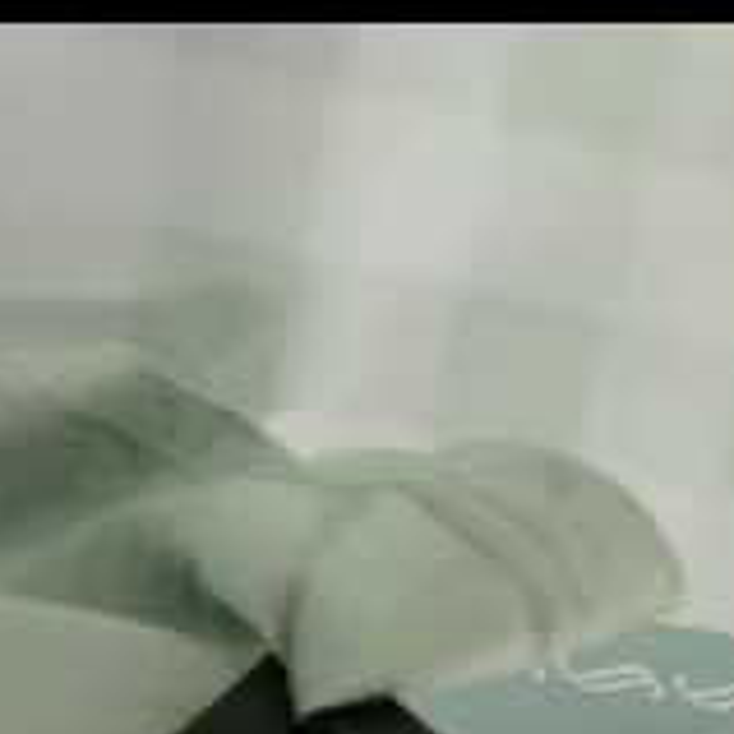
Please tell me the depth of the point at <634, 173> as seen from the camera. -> Approx. 274 mm
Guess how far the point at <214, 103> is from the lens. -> Approx. 257 mm
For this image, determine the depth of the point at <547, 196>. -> Approx. 272 mm
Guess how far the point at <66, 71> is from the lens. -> Approx. 250 mm
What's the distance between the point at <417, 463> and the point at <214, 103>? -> Approx. 101 mm
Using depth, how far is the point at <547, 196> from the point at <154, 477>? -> Approx. 120 mm
